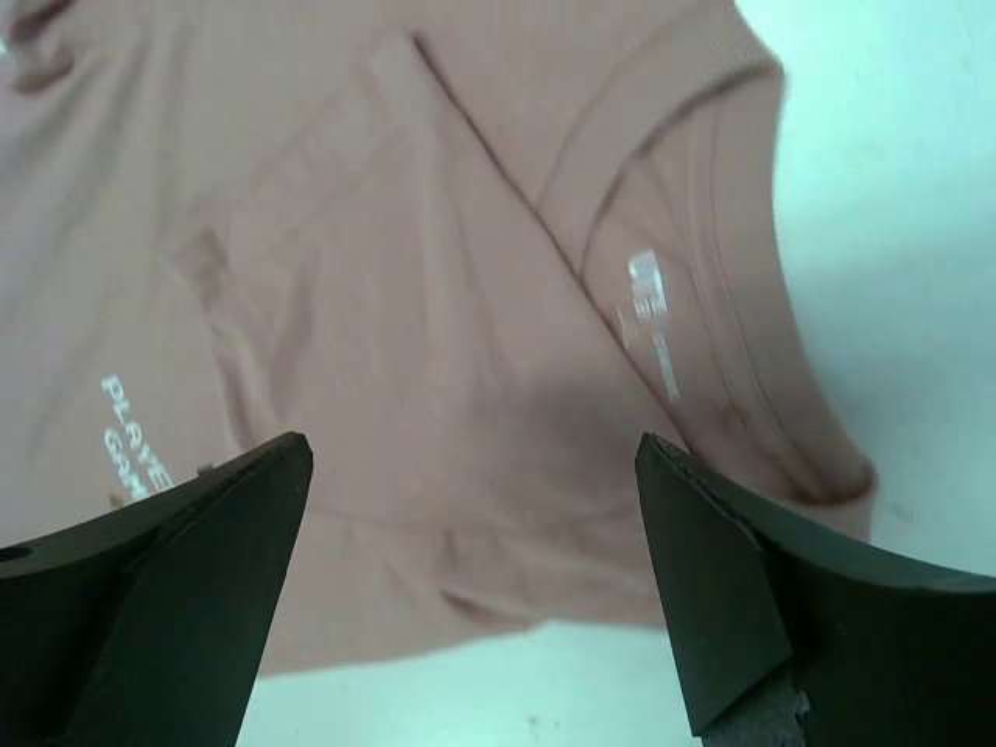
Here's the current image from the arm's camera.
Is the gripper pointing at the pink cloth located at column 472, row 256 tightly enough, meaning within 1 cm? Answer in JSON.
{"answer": false}
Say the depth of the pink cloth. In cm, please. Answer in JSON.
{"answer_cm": 23.6}
